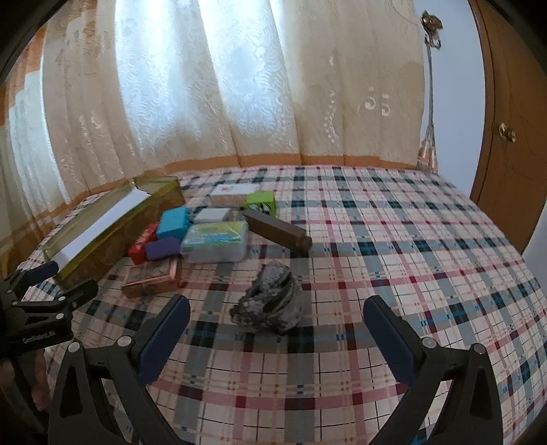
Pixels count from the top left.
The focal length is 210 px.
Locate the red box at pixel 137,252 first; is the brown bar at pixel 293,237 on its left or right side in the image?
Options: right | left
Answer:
right
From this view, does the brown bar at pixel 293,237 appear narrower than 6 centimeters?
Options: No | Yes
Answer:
Yes
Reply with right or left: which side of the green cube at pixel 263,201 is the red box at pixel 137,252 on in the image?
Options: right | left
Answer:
left
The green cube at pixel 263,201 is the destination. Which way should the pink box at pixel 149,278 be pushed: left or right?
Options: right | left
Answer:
right
